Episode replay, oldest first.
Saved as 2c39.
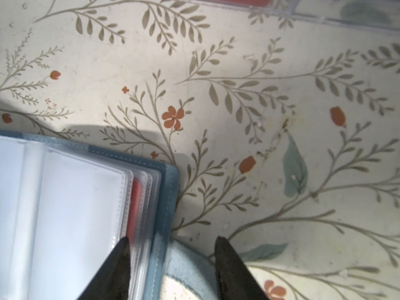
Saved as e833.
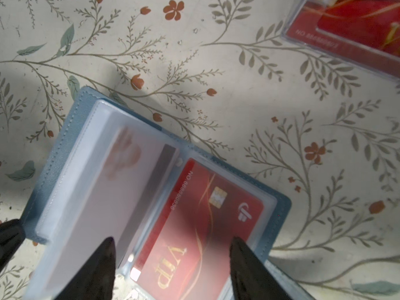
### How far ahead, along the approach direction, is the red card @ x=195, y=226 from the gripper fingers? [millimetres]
About 29 millimeters.

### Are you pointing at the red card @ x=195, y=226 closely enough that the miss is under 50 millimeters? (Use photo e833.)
Yes.

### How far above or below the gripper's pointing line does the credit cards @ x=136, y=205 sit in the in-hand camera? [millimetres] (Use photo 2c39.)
Go 13 millimeters up.

